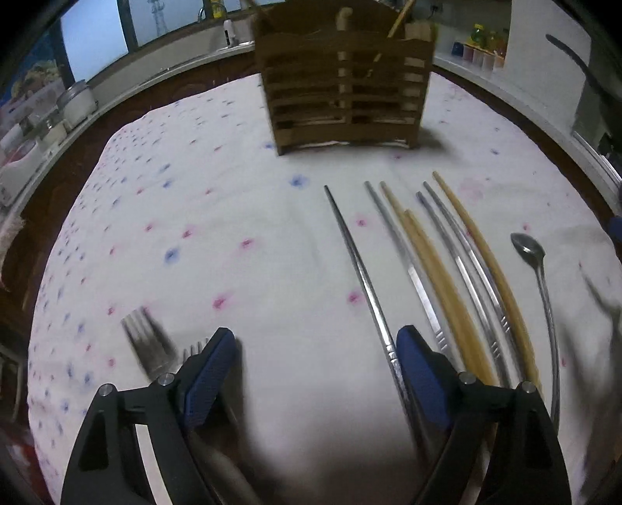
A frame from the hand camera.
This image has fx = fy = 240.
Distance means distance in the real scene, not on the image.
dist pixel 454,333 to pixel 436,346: 1.4cm
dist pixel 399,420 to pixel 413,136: 24.5cm
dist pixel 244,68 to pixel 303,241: 114.3cm
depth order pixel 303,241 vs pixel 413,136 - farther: pixel 413,136
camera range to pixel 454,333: 12.0cm
